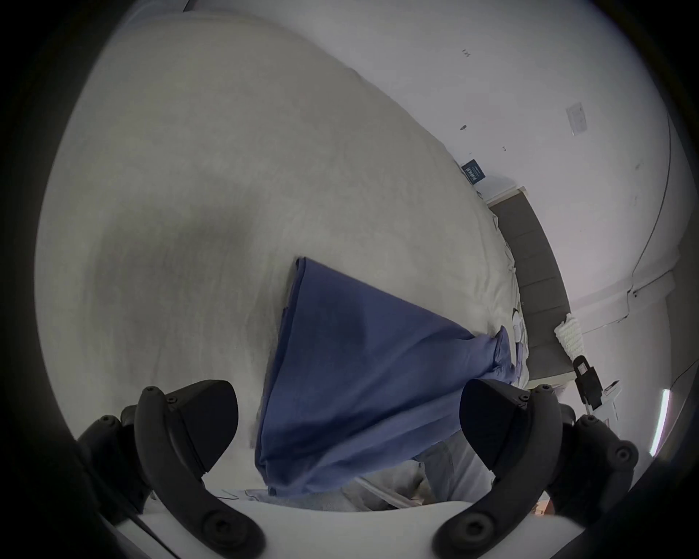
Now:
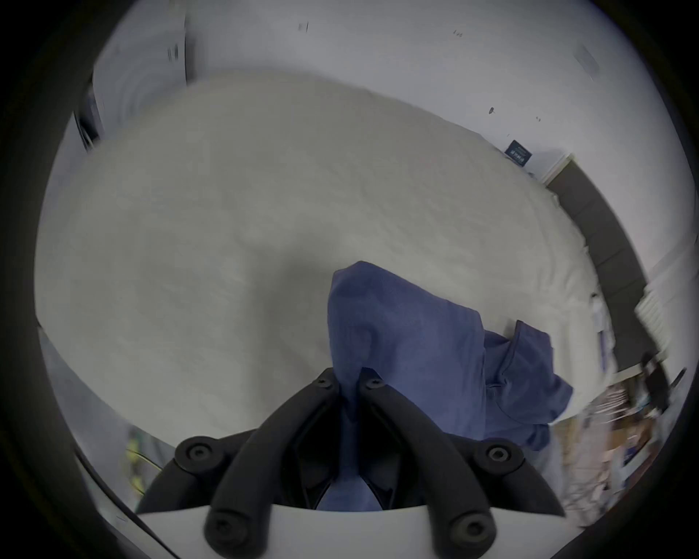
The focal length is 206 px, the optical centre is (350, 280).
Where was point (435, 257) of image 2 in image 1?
[403, 243]
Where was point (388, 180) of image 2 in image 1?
[369, 157]
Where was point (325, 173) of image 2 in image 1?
[312, 128]
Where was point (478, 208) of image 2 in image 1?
[438, 208]
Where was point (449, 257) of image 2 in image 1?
[414, 246]
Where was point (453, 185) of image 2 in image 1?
[420, 181]
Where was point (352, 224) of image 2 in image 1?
[333, 188]
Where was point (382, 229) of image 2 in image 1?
[360, 202]
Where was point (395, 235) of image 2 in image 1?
[372, 212]
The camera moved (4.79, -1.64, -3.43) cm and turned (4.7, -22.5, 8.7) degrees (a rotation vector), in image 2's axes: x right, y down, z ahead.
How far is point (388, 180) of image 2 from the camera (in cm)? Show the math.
Match in image 1: (369, 157)
Lens distortion: too large to triangulate
Depth by eye ≈ 29.6 cm
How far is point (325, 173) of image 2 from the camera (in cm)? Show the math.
Match in image 1: (312, 128)
Lens distortion: too large to triangulate
Depth by eye ≈ 26.6 cm
